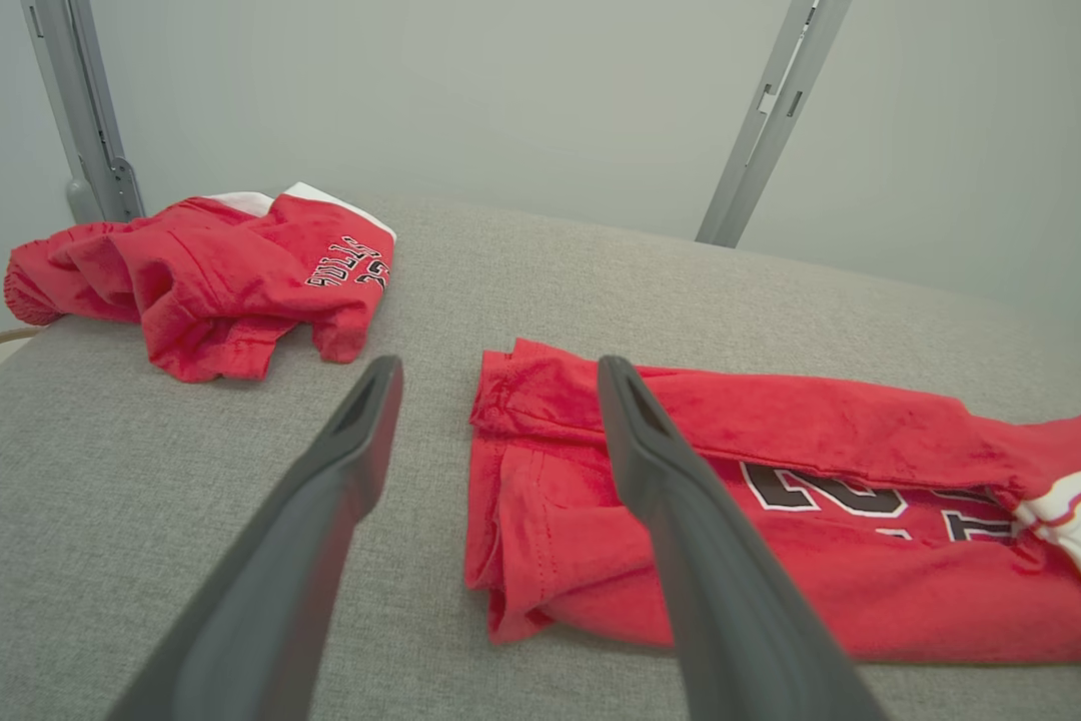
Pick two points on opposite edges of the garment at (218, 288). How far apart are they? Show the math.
Physical size ≈ 24.1 cm
Edge pixels: (16, 316), (390, 266)
Size in the image = √((390 − 16)² + (316 − 266)²) = 377 px
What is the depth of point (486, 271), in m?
0.374
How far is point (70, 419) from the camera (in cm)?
23.1
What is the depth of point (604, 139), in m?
0.740
